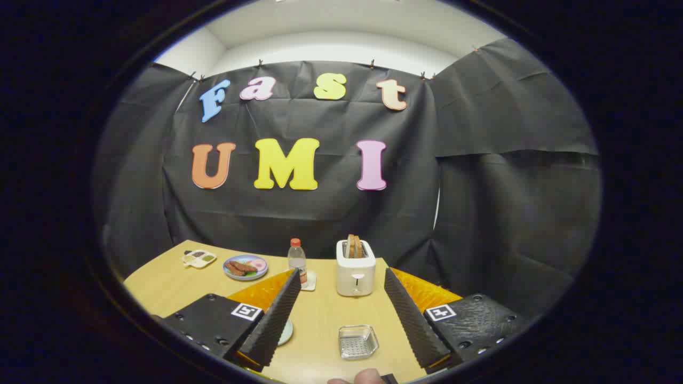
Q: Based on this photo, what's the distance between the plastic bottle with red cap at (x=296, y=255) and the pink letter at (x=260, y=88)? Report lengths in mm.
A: 1118 mm
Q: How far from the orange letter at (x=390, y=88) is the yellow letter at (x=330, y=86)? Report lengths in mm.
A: 402 mm
